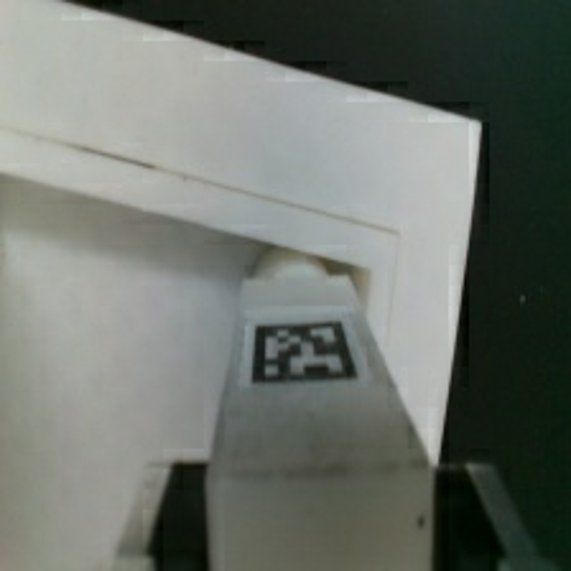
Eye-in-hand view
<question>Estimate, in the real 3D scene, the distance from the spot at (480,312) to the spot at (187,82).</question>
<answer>Roughly 11.0 cm.</answer>
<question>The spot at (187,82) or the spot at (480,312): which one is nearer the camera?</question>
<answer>The spot at (187,82).</answer>
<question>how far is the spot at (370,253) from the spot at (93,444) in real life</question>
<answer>Roughly 10.3 cm.</answer>
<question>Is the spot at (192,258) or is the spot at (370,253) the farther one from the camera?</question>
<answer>The spot at (192,258).</answer>
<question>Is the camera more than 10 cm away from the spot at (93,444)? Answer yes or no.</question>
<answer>Yes.</answer>
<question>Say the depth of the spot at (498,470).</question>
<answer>Roughly 15.5 cm.</answer>
